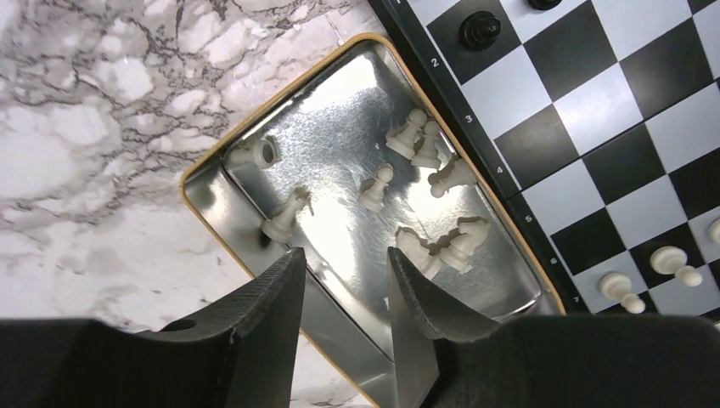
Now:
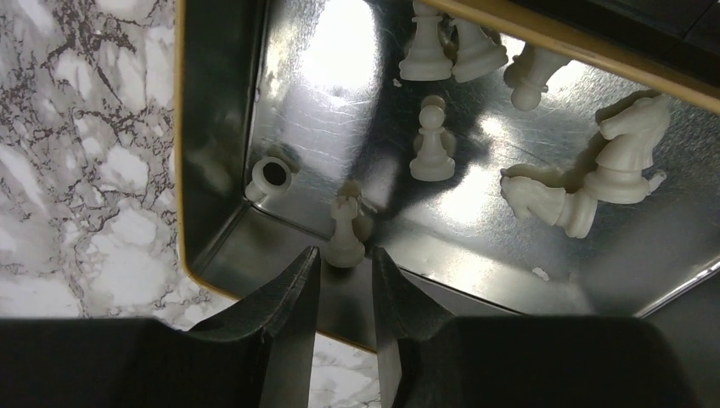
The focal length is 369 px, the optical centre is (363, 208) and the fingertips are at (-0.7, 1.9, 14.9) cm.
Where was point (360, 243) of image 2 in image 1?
[291, 231]
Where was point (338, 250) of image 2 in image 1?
[276, 227]
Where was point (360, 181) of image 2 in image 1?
[316, 189]
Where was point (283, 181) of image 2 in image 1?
[269, 161]
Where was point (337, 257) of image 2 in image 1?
[272, 231]
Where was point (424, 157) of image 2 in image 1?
[371, 193]
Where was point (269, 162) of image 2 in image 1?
[267, 144]
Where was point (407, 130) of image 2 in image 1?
[365, 175]
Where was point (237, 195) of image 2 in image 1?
[219, 152]
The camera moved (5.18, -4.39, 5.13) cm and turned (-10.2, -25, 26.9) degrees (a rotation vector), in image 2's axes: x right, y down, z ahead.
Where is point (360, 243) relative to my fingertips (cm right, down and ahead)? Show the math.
In image 1: (291, 231)
Lens distortion: small
Without the rotation = (291, 231) rotated by (10.2, 25, -26.9) degrees = (452, 159)
Shift in x = 452 − 360 = 92 px
Pixels from centre = 452 − 363 = 89 px
Depth = (focal length × move right − pixels from centre × move ahead) ÷ shift = (369 × 5.18 − 89 × 5.13) ÷ 92 = (1911.42 − 456.57) ÷ 92 = 1454.85 ÷ 92 = 15.8 cm
Right of the camera = (x − centre x) × depth ÷ focal length = (360 − 363) × 15.8 ÷ 369 = -0.1 cm
Down from the camera = (y − centre y) × depth ÷ focal length = (243 − 208) × 15.8 ÷ 369 = 1.5 cm
Offset = (right, down, depth) − fingertips = (-0.1, 1.5, 15.8) − (-0.7, 1.9, 14.9) = (0.6, -0.4, 0.9) cm
Is that point where the fingertips would close? maybe
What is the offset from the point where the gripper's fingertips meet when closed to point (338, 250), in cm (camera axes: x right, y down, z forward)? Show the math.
In image 1: (276, 227)
Lens distortion: small
Without the rotation = (276, 227) rotated by (10.2, 25, -26.9) degrees = (437, 162)
Shift in x = 437 − 338 = 99 px
Pixels from centre = 437 − 363 = 74 px
Depth = (focal length × move right − pixels from centre × move ahead) ÷ shift = (369 × 5.18 − 74 × 5.13) ÷ 99 = (1911.42 − 379.62) ÷ 99 = 1531.8 ÷ 99 = 15.5 cm
Right of the camera = (x − centre x) × depth ÷ focal length = (338 − 363) × 15.5 ÷ 369 = -1.1 cm
Down from the camera = (y − centre y) × depth ÷ focal length = (250 − 208) × 15.5 ÷ 369 = 1.8 cm
Offset = (right, down, depth) − fingertips = (-1.1, 1.8, 15.5) − (-0.7, 1.9, 14.9) = (-0.4, -0.1, 0.6) cm
Is that point where the fingertips would close? yes
